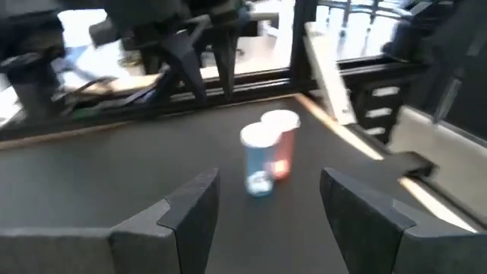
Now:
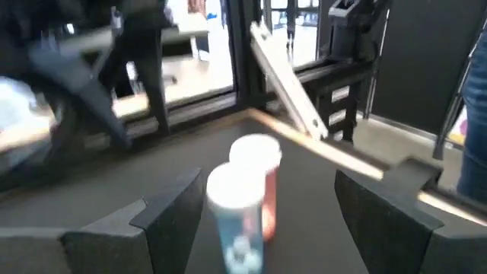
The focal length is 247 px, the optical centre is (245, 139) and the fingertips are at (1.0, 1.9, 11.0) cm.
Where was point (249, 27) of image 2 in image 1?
[304, 25]
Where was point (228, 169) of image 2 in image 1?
[259, 125]
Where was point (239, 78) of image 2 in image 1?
[291, 64]
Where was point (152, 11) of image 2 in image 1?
[230, 12]
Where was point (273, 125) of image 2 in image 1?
[310, 107]
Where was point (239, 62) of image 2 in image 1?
[294, 51]
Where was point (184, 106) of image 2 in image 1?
[247, 78]
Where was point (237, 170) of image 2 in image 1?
[263, 128]
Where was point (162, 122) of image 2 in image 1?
[227, 88]
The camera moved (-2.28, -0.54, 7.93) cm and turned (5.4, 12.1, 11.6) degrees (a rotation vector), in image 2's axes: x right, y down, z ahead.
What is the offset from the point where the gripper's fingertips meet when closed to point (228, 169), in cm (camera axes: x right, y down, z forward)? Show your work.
Same point in image 1: (259, 125)
Lens distortion: small
Corrected for the turn = (259, 125) rotated by (-5.4, -12.1, -11.6) degrees = (206, 151)
Parallax in x = 206 - 228 = -22 px
Pixels from centre = 206 - 245 = -39 px
Depth = (focal length × move right - pixels from centre × move ahead) / parallax = (247 × (-2.28) - (-39) × 7.93) / (-22) = (-563.16 - (-309.27)) / (-22) = -253.89 / (-22) = 11.5 cm
Right of the camera = (x - centre x) × depth / focal length = (228 - 245) × 11.5 / 247 = -0.8 cm
Down from the camera = (y - centre y) × depth / focal length = (169 - 139) × 11.5 / 247 = 1.4 cm
Offset = (right, down, depth) - fingertips = (-0.8, 1.4, 11.5) - (1.0, 1.9, 11.0) = (-1.8, -0.5, 0.5) cm
Between the fingers? maybe
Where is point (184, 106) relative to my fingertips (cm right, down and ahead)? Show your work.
Same point in image 1: (247, 78)
Lens distortion: small
Corrected for the turn = (247, 78) rotated by (-5.4, -12.1, -11.6) degrees = (185, 107)
Parallax in x = 185 - 184 = 1 px, too small to triangulate
Depth by eye ≈ 33.6 cm
Right of the camera = (x - centre x) × depth / focal length = (184 - 245) × 33.6 / 247 = -8.3 cm
Down from the camera = (y - centre y) × depth / focal length = (106 - 139) × 33.6 / 247 = -4.5 cm
Offset = (right, down, depth) - fingertips = (-8.3, -4.5, 33.6) - (1.0, 1.9, 11.0) = (-9.3, -6.4, 22.6) cm
Between the fingers? no
